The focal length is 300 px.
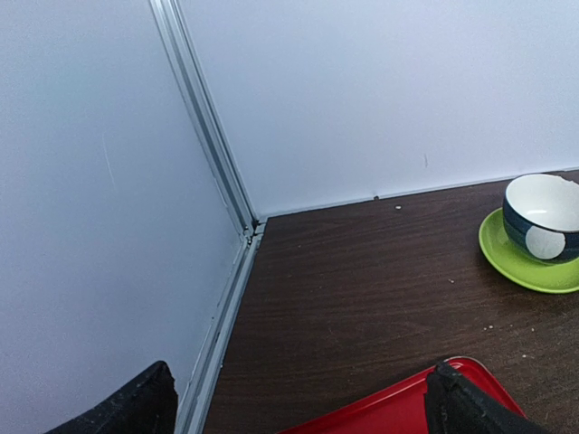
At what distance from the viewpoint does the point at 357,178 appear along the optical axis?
1.540ft

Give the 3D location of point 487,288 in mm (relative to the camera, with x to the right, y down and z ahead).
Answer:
(189, 62, 258)

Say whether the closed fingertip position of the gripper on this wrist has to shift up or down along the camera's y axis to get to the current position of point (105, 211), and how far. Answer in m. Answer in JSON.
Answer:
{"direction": "up", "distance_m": 0.066}

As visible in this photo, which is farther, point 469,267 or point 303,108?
point 303,108

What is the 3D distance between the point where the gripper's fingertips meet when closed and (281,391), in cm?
16.6

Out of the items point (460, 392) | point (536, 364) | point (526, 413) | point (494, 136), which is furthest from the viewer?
point (494, 136)

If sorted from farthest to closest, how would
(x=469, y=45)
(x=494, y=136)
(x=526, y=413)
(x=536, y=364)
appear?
(x=494, y=136) → (x=469, y=45) → (x=536, y=364) → (x=526, y=413)

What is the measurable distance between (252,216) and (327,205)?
0.127 metres

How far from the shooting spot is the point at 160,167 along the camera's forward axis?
0.324 metres

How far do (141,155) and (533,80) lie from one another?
1.835 ft

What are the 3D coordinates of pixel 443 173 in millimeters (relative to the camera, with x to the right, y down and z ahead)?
(236, -85, 446)

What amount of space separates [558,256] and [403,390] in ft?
0.626

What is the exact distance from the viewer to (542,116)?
36.3 cm

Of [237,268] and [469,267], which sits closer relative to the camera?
[469,267]

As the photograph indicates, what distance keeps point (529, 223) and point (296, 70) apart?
34.9 centimetres

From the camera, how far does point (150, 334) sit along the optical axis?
0.250 meters

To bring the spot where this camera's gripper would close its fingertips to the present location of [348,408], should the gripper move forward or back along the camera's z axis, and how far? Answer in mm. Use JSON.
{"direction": "forward", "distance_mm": 109}

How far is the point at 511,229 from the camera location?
0.247 metres

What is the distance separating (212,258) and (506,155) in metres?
0.485

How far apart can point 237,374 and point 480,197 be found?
0.390 meters

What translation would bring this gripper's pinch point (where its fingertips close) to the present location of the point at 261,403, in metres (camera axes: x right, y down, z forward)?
(-0.031, 0.097, 0.134)

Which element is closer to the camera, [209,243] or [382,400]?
[382,400]

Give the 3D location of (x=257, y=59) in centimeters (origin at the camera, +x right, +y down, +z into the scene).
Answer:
(-5.6, -23.8, 38.8)

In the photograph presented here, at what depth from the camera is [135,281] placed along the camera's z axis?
251 mm

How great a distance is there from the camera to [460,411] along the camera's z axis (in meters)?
0.067

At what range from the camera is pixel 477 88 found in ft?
1.204

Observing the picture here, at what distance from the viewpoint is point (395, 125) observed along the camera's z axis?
41.7 centimetres
